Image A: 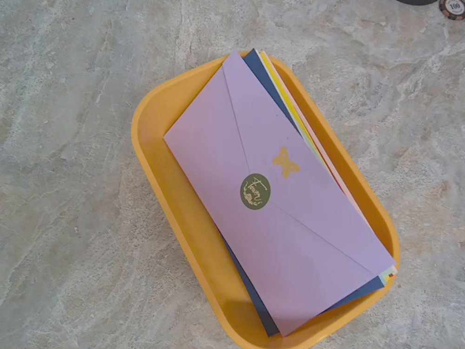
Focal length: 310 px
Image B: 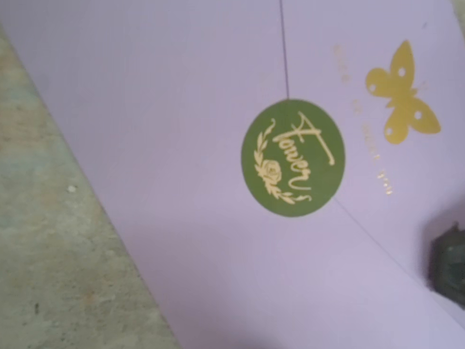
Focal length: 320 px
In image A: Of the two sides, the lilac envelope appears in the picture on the right.
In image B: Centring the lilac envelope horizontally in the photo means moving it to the right.
